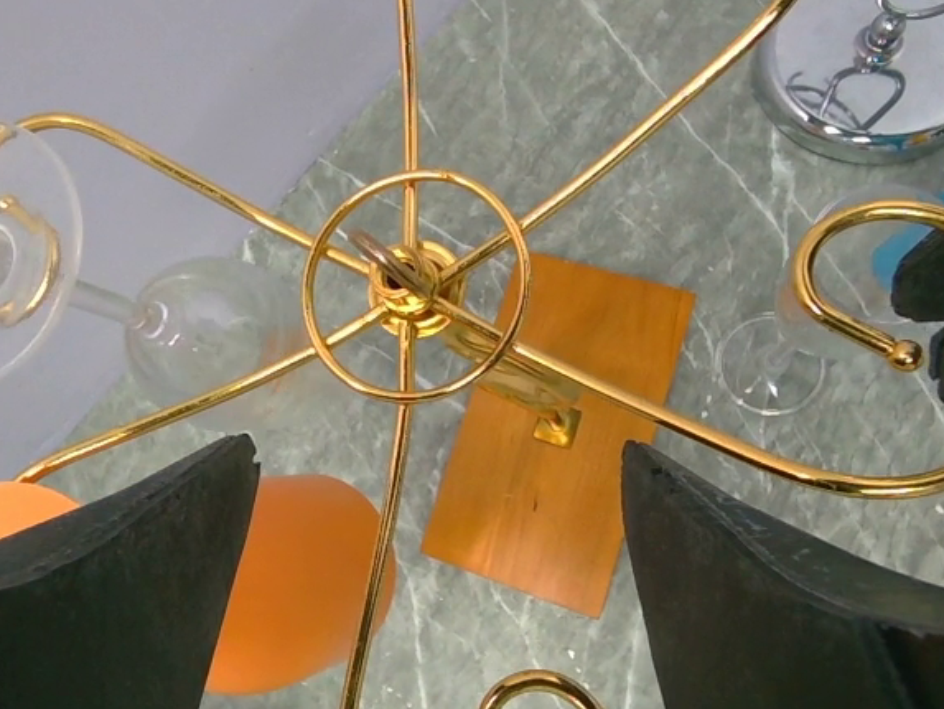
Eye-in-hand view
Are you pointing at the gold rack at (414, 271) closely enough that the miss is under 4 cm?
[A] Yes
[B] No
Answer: [A]
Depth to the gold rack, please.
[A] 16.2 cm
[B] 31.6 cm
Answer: [A]
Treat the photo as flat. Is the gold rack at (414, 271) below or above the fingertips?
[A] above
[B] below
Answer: [A]
